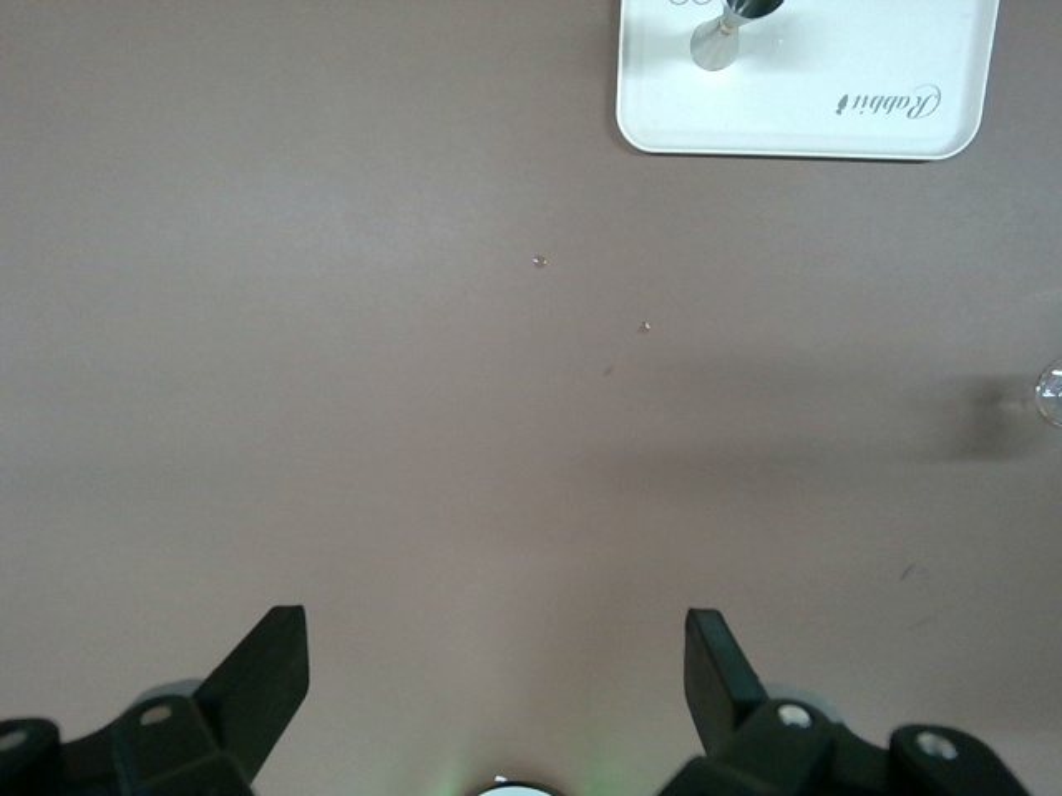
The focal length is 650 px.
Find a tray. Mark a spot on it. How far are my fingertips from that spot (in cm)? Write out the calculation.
Where the fingertips would meet: at (495, 648), depth ≈ 16.4 cm
Tray: at (795, 126), depth ≈ 55.4 cm
Ahead = object depth - fingertip depth = 55.4 - 16.4 = 39.0 cm
Right of the fingertips ≈ 23.5 cm
Down from the fingertips ≈ -30.4 cm
Straight-line distance = sqrt(ahead^2 + right^2 + down^2) = sqrt(39.0^2 + 23.5^2 + (-30.4)^2) = 54.7 cm
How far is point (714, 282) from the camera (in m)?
0.582
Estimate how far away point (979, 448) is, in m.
0.604
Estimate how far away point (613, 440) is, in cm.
61.1
